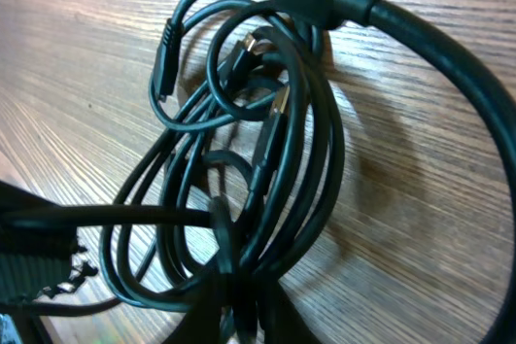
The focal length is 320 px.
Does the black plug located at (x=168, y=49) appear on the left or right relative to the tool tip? left
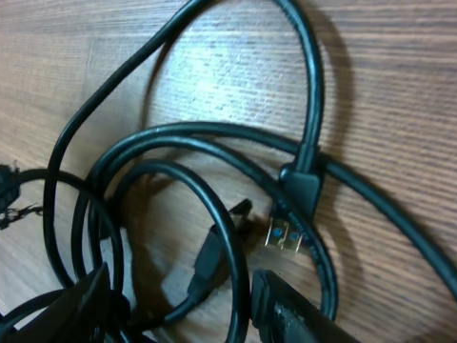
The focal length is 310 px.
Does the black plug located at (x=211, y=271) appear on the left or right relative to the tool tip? right
